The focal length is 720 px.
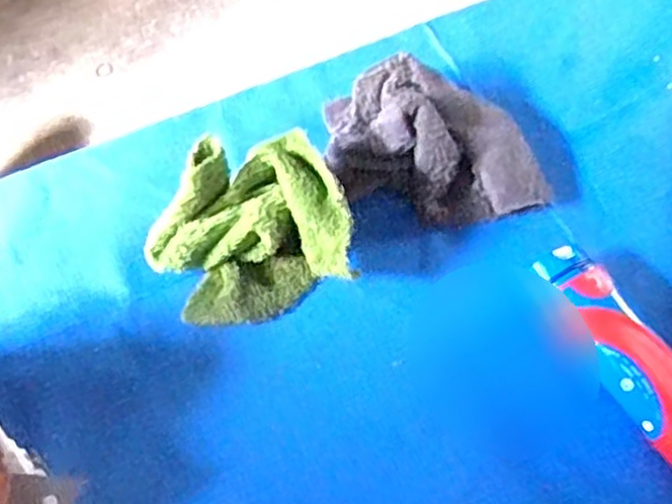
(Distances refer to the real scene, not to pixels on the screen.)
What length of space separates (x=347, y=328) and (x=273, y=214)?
0.207ft

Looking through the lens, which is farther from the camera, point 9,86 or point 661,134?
point 9,86

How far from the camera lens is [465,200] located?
366mm

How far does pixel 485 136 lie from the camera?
14.41 inches

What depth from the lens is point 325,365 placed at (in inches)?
12.69

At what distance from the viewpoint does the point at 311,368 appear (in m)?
0.320

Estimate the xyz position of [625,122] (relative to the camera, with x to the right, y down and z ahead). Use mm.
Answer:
(164, -73, 407)

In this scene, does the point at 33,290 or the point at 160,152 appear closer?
the point at 33,290

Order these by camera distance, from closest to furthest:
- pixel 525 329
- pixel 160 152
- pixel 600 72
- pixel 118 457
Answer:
1. pixel 118 457
2. pixel 525 329
3. pixel 160 152
4. pixel 600 72

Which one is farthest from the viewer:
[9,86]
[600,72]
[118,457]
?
[9,86]

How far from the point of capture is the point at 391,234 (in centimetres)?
35.4

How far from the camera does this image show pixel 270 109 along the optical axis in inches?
15.44

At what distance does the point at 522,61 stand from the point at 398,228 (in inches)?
5.79

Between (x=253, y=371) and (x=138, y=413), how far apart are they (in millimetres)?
51

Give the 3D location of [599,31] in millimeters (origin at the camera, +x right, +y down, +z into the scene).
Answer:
(161, -135, 441)

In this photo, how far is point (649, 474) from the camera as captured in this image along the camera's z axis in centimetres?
29.5

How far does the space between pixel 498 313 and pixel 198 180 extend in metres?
0.147

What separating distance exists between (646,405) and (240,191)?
0.194m

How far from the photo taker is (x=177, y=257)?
1.047 feet

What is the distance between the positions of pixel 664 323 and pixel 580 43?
0.183 m

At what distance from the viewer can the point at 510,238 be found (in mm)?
355

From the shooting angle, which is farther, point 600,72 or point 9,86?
point 9,86

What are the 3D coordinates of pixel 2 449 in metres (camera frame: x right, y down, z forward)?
(-0.127, 0.075, 0.275)
